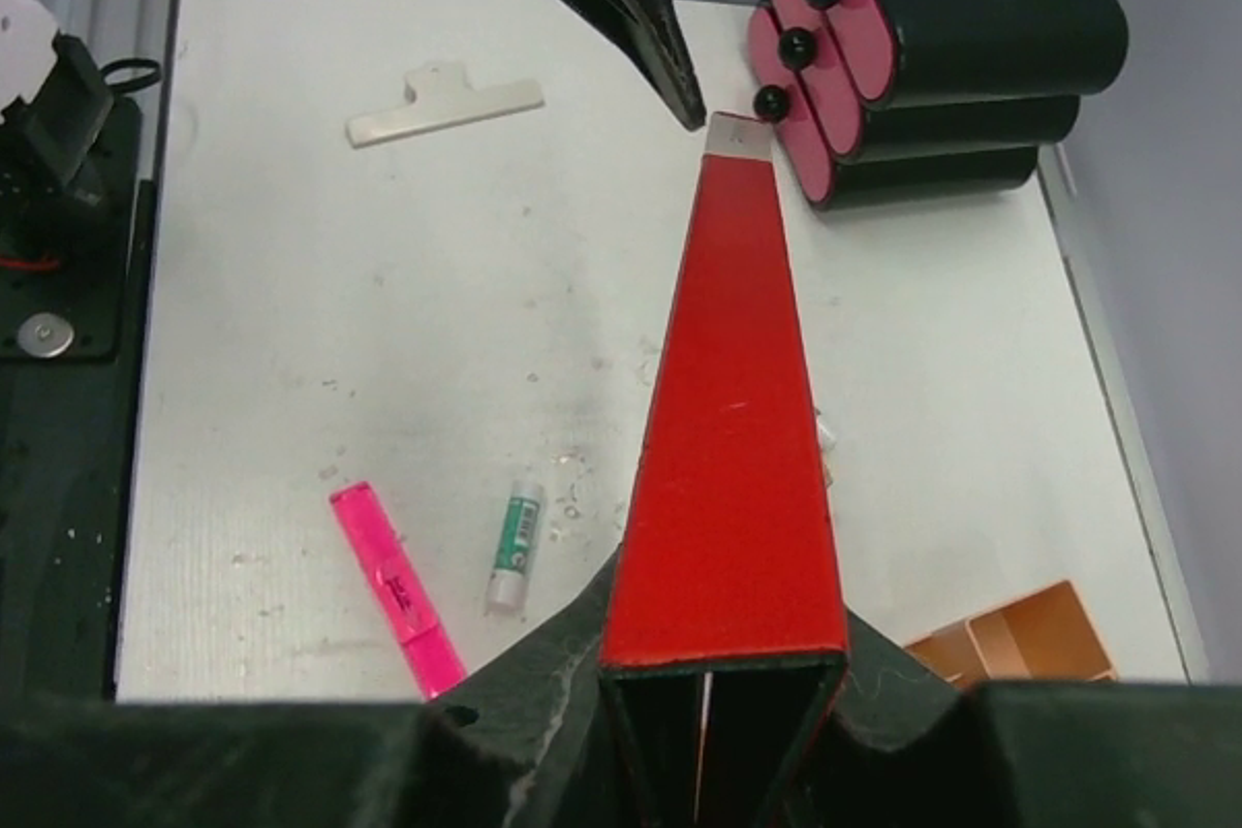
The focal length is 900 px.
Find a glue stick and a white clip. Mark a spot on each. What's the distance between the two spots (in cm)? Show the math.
Glue stick: pixel (507, 591), depth ≈ 55.5 cm
White clip: pixel (447, 102), depth ≈ 68.5 cm
Gap across the image ≈ 36.3 cm
Depth gap = 68.5 - 55.5 = 13.0 cm
Straight-line distance = sqrt(gap across the image^2 + depth gap^2) = sqrt(36.3^2 + 13.0^2) = 38.6 cm
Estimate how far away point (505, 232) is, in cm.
66.1
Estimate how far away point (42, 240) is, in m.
0.54
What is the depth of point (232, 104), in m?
0.64
